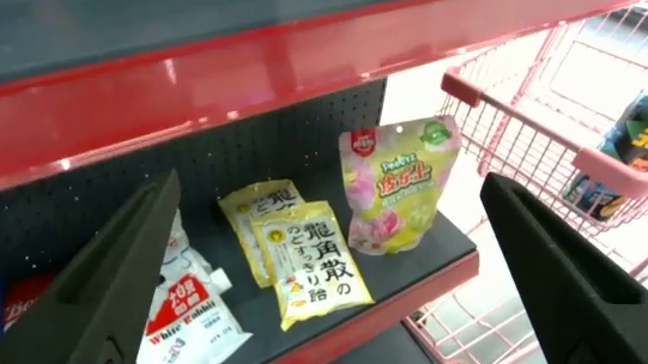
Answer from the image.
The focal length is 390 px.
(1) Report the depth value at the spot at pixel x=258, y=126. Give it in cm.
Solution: 63.4
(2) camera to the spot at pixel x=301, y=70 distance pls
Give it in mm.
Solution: 218
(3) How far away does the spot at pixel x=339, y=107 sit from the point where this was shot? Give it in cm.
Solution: 70.3
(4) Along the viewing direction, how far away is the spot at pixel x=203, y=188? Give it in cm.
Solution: 64.0
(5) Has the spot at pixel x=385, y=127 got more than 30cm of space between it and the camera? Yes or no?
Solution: yes
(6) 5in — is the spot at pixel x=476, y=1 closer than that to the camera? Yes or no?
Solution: no
